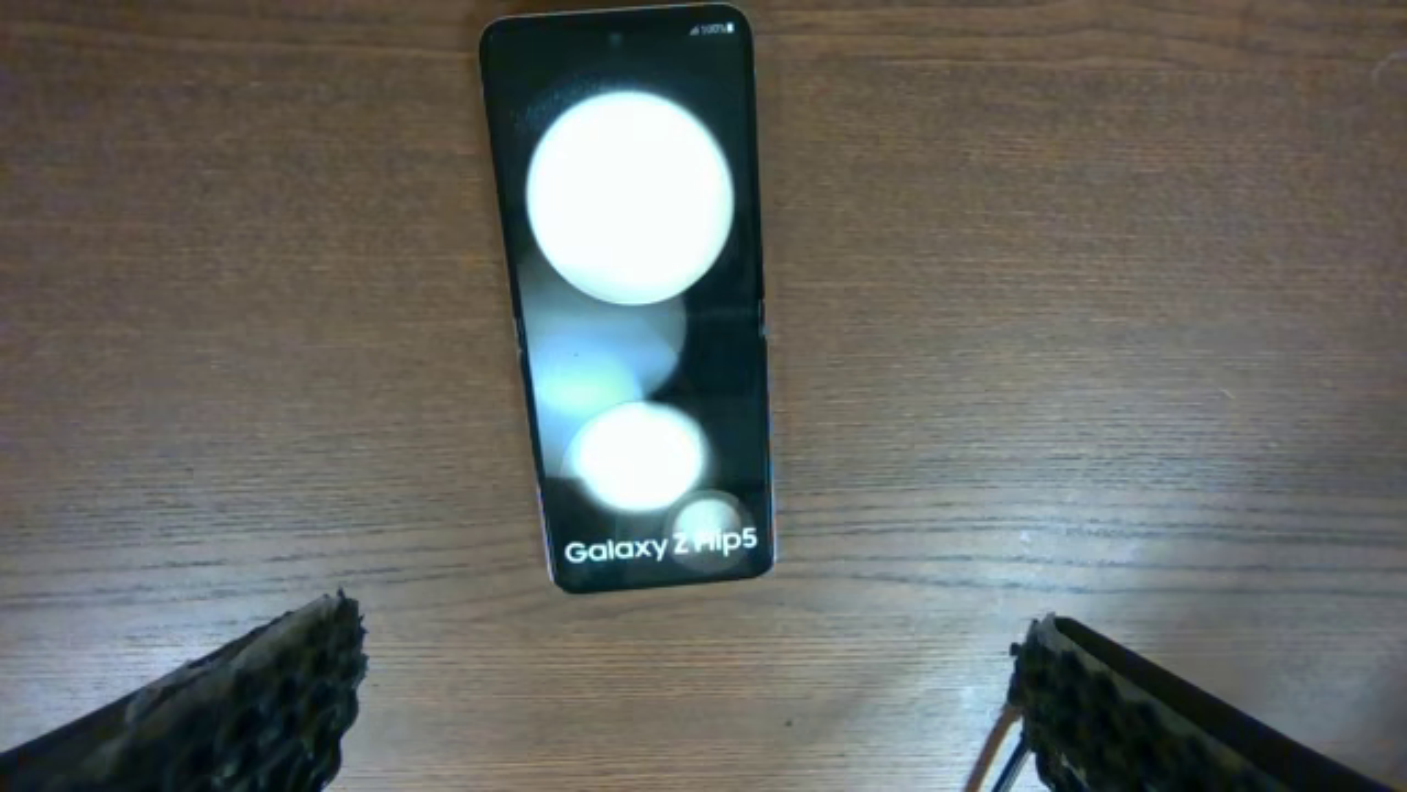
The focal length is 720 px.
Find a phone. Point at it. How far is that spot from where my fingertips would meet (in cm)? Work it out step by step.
Where the fingertips would meet: pixel (697, 650), depth ≈ 9.5 cm
Phone: pixel (618, 86), depth ≈ 18.7 cm
Ahead = object depth - fingertip depth = 18.7 - 9.5 = 9.2 cm
Right of the fingertips ≈ -2.2 cm
Down from the fingertips ≈ -11.5 cm
Straight-line distance = √(ahead² + right² + down²) = √(9.2² + (-2.2)² + (-11.5)²) = 14.9 cm
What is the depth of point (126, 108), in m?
0.190
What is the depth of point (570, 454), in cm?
21.3
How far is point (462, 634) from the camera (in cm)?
23.4
